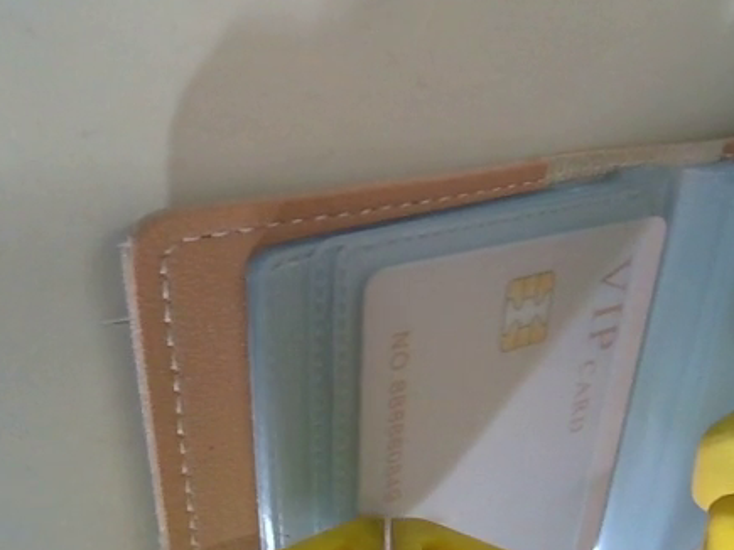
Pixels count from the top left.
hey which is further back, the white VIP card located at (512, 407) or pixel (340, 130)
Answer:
The white VIP card located at (512, 407)
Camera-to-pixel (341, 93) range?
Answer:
77mm
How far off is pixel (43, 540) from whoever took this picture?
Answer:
77mm
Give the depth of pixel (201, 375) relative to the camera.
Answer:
74mm
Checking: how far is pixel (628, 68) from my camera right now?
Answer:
101mm
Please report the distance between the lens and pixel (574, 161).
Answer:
100mm
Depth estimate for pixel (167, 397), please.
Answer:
73mm
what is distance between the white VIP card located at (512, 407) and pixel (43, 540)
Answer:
65mm
